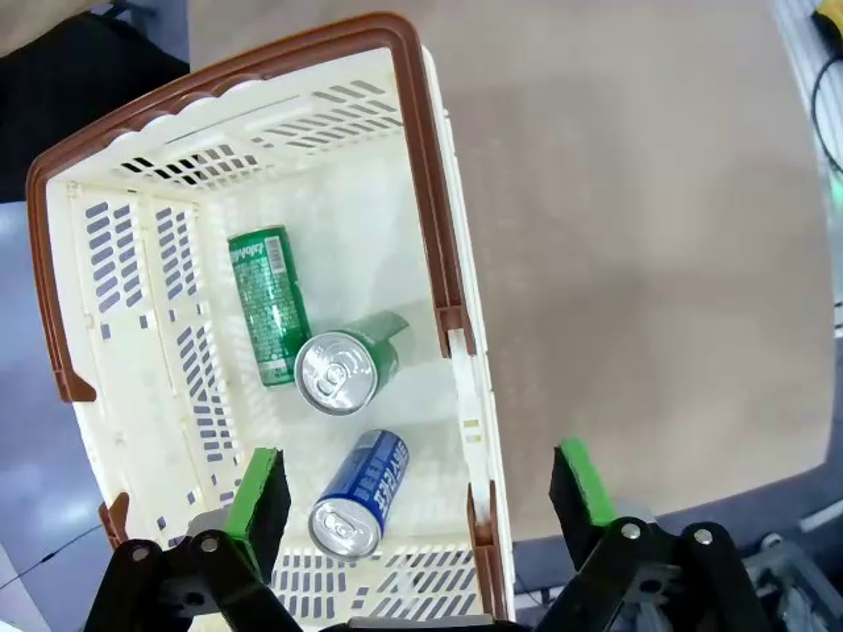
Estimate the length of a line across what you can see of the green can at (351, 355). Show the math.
Physical span ~ 4.5 cm
Opposite edges: (342, 328), (368, 400)
Span in pixels = sqrt((368 - 342)**2 + (400 - 328)**2) = 77 px
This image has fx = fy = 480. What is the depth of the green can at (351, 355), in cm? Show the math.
Depth = focal length * physical span / span in pixels = 480 * 4.5 / 77 = 28.1 cm
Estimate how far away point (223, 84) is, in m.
0.196
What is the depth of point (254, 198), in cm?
40.7
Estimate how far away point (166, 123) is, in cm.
21.3
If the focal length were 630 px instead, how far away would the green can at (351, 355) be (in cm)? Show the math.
Depth = focal length * physical span / span in pixels = 630 * 4.5 / 77 = 36.8 cm
